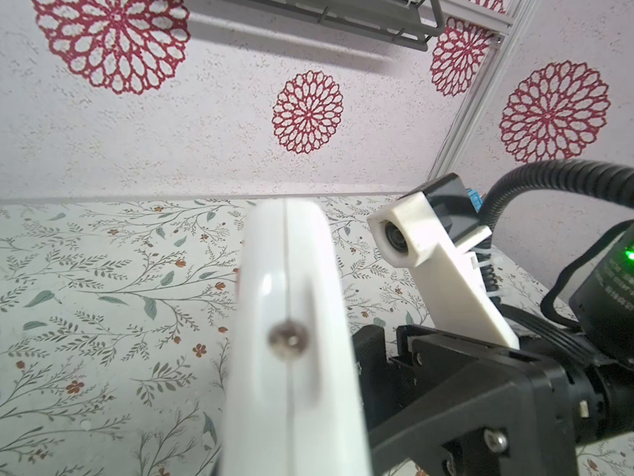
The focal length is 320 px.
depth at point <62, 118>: 48.9 centimeters
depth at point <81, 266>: 43.1 centimeters
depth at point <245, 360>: 6.1 centimeters
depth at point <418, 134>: 86.6 centimeters
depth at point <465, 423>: 11.9 centimeters
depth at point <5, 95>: 43.9 centimeters
